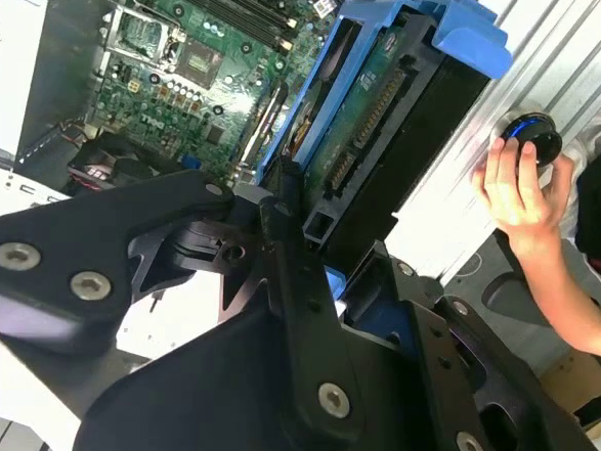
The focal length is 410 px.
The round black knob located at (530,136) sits 45.8 cm from the camera.
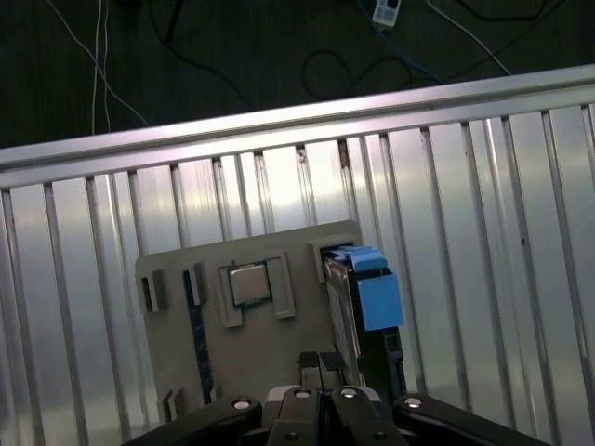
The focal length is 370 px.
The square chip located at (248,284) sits 32.7 cm from the camera.
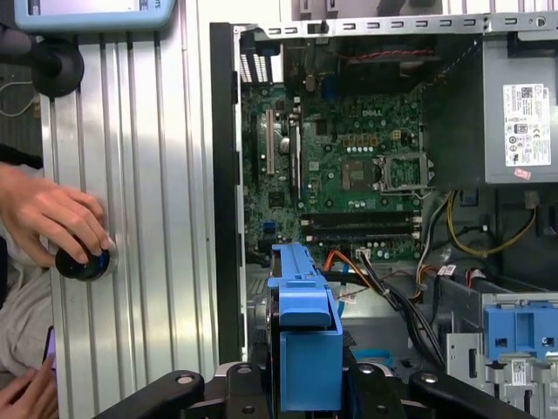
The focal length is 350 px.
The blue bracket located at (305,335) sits 11.6 cm from the camera.
